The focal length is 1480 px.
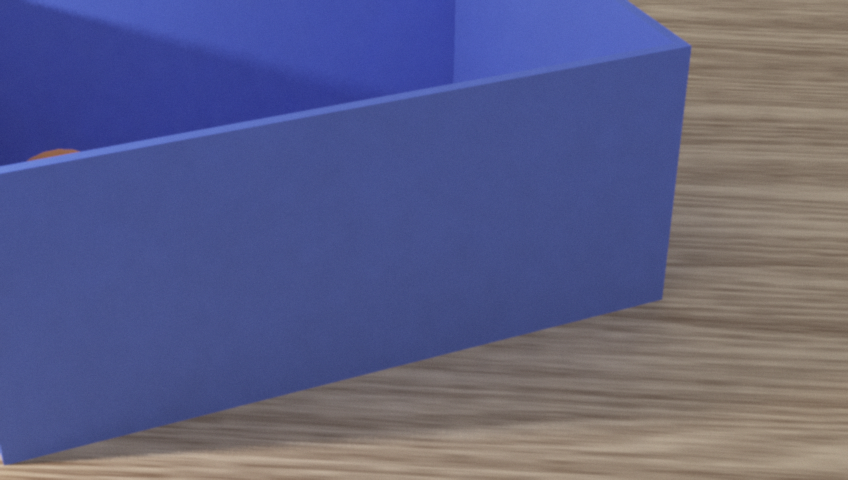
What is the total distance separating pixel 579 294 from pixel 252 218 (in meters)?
0.22

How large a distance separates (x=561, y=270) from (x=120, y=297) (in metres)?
0.26

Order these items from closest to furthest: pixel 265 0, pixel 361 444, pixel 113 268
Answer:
pixel 113 268 < pixel 361 444 < pixel 265 0

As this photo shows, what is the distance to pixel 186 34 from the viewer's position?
1.02 metres

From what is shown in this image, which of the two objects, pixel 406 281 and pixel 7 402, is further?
pixel 406 281

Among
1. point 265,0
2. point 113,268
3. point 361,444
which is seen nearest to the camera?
point 113,268

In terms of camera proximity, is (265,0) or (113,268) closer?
(113,268)

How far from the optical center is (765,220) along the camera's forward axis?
99.6cm

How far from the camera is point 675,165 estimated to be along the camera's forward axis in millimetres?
864

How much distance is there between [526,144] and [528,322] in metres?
0.12

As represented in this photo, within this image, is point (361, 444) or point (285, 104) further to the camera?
point (285, 104)

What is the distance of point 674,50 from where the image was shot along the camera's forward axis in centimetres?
82.1

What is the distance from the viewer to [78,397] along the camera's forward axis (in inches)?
30.41

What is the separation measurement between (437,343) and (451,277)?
0.145ft

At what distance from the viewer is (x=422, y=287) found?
0.83 meters

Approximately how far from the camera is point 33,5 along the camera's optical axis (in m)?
0.96

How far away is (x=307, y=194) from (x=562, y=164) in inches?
5.96

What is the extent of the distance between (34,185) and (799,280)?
483mm

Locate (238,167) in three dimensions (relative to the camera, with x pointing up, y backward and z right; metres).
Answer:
(0.036, -0.744, -0.093)

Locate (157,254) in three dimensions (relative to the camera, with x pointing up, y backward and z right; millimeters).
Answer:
(-7, -749, -135)

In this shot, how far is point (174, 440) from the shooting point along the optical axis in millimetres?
794

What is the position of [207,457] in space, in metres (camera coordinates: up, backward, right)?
(-0.115, -0.782, -0.114)

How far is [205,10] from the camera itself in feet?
3.33
